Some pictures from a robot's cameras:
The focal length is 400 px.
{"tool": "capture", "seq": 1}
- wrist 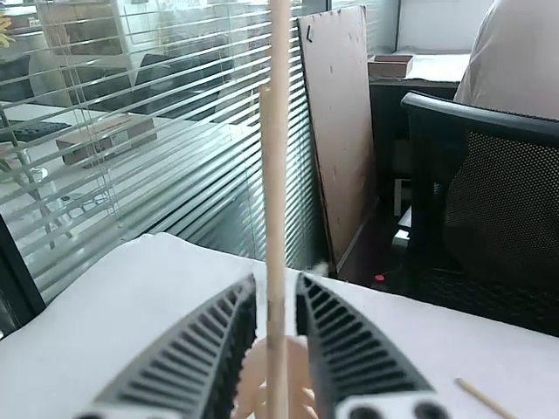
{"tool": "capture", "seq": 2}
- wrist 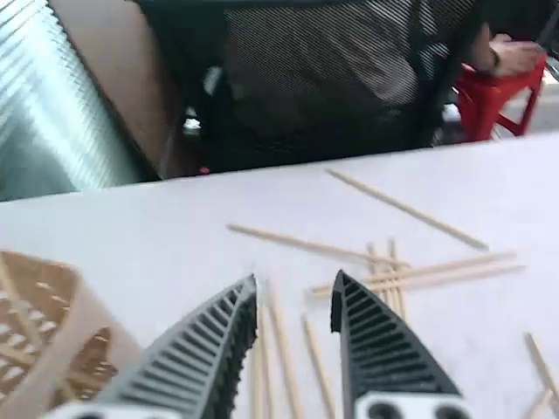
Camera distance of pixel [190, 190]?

424 mm

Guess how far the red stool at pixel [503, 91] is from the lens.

971 mm

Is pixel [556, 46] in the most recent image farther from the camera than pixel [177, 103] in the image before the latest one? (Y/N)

Y

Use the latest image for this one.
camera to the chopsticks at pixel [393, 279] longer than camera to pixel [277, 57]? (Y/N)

N

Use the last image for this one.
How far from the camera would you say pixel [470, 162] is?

412 mm

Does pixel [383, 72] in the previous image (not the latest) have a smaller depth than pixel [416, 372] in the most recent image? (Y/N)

N

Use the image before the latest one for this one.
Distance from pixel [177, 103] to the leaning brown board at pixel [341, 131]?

673 mm

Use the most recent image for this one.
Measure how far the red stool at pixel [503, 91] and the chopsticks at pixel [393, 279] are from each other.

850 mm

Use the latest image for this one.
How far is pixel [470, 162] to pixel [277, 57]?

307 mm

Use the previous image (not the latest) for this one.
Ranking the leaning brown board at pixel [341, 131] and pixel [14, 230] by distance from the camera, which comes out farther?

the leaning brown board at pixel [341, 131]

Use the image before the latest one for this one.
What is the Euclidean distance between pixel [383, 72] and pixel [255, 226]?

955 mm

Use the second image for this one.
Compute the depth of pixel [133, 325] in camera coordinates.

337 mm

